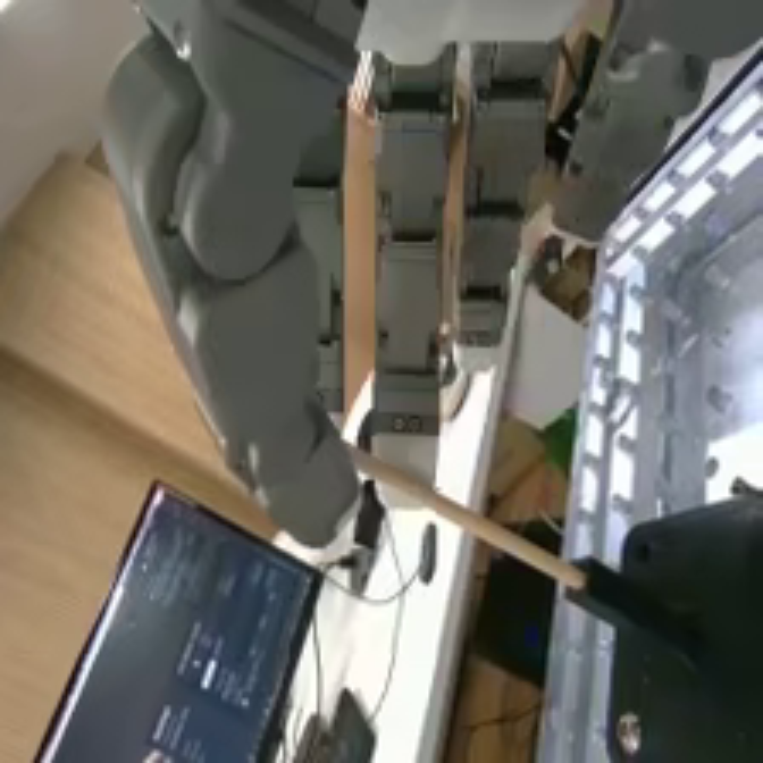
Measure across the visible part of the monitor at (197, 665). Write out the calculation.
Actual span ~ 31.4 cm
Edges: (101, 624), (283, 702)
Apparent span = sqrt((283 - 101)**2 + (702 - 624)**2) = 198 px
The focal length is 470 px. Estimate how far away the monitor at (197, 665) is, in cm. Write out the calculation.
Distance from the camera = focal length * actual span / apparent span = 470 * 31.4 / 198 = 74.5 cm
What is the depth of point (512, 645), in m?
0.829
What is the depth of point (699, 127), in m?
0.269
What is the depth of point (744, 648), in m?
0.143
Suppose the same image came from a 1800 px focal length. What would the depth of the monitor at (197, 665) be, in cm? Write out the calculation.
Distance from the camera = focal length * actual span / apparent span = 1800 * 31.4 / 198 = 285.5 cm
